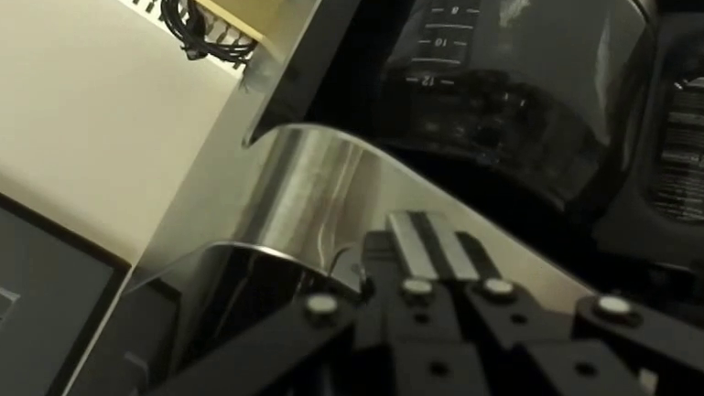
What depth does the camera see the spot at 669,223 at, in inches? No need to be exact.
It's roughly 11 in from the lens.
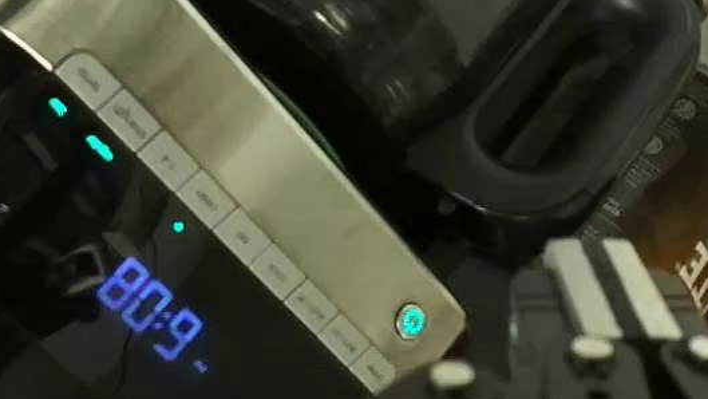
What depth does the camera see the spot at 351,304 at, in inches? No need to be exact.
It's roughly 13 in from the lens.
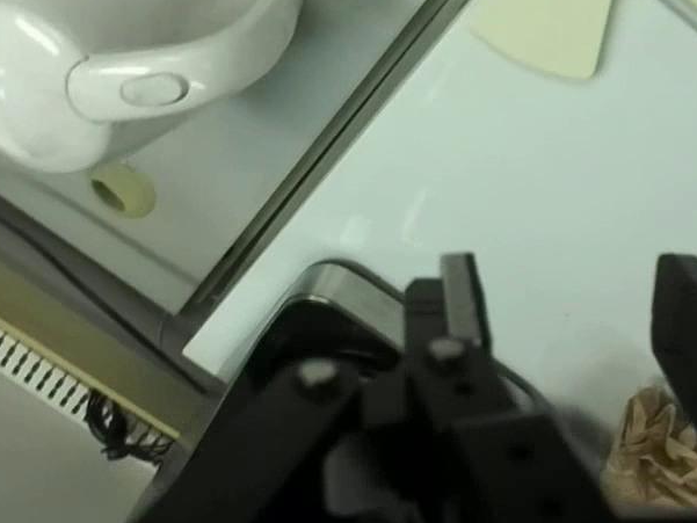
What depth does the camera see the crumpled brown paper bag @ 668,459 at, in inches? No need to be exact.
It's roughly 21 in from the lens.
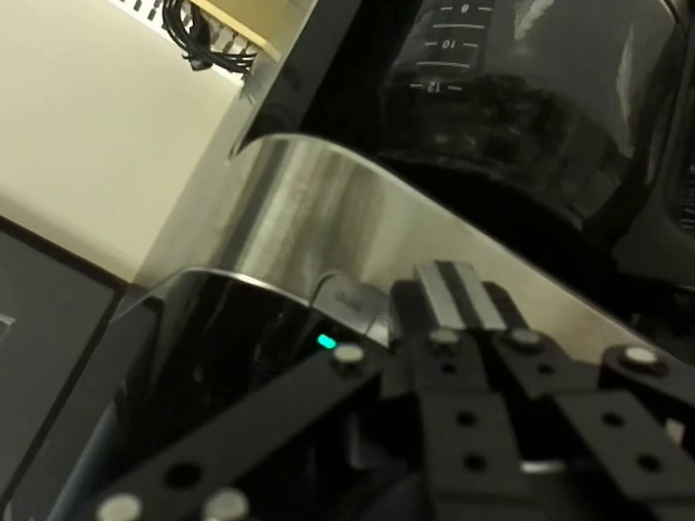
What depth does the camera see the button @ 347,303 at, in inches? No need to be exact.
It's roughly 7 in from the lens.
